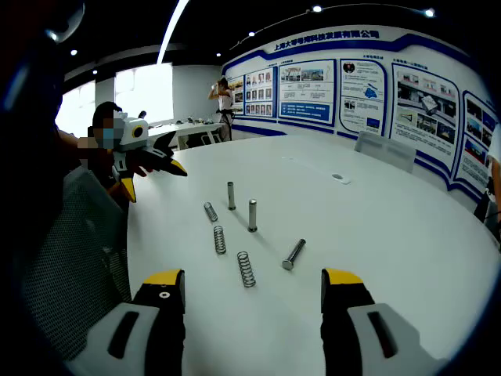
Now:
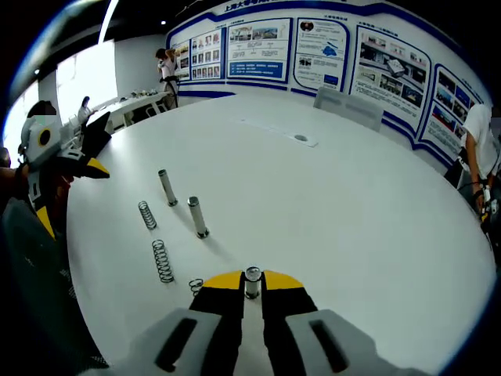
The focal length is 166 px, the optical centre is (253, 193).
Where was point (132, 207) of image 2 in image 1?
[198, 205]
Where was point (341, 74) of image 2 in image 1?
[382, 116]
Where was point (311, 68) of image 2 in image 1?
[355, 111]
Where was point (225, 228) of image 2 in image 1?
[269, 228]
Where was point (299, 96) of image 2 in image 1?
[344, 140]
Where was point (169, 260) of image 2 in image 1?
[224, 241]
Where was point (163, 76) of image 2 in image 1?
[220, 108]
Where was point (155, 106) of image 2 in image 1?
[210, 134]
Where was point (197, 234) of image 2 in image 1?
[248, 229]
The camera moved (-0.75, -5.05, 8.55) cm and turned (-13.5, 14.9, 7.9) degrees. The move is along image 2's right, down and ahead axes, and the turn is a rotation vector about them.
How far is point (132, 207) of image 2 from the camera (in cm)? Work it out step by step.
Same point in image 1: (198, 205)
Lens distortion: too large to triangulate
Estimated depth ~ 21.8 cm
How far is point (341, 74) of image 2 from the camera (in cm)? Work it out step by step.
Same point in image 1: (382, 116)
Lens distortion: too large to triangulate
Estimated depth ~ 134.6 cm
